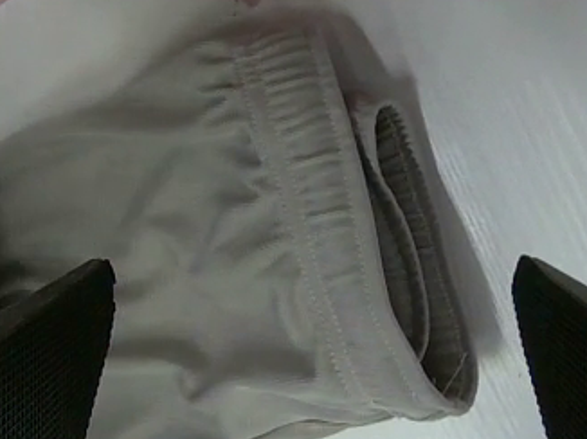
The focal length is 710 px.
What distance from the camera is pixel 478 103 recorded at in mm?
249

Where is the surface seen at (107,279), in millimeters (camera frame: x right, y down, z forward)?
(-38, 12, 148)

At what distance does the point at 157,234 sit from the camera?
327 mm

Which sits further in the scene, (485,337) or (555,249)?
(485,337)

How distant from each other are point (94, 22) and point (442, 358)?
21.1 cm

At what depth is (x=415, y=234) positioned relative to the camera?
26.8cm

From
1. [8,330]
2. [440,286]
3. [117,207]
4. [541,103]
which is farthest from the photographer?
[117,207]

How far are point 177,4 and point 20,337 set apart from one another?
0.22 meters

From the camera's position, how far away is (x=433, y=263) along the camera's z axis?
0.882ft

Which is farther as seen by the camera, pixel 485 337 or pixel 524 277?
pixel 485 337

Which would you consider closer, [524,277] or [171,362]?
[524,277]

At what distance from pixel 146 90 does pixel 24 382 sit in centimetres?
22.1

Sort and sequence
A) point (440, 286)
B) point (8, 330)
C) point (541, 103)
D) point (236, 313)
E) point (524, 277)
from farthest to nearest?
1. point (236, 313)
2. point (440, 286)
3. point (541, 103)
4. point (524, 277)
5. point (8, 330)

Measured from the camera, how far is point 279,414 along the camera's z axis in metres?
0.32

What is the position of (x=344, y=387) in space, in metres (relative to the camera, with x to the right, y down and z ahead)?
(0.019, 0.061, 0.262)

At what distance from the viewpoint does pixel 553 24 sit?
0.754 ft

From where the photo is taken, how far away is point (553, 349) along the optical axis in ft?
0.41

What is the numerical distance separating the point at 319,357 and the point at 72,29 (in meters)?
0.19

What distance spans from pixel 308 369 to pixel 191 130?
108mm

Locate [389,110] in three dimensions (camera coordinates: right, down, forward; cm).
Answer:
(3.6, -4.0, 25.8)

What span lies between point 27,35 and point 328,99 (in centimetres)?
17.4

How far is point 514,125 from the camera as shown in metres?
0.25

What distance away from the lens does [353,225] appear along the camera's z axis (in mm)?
248
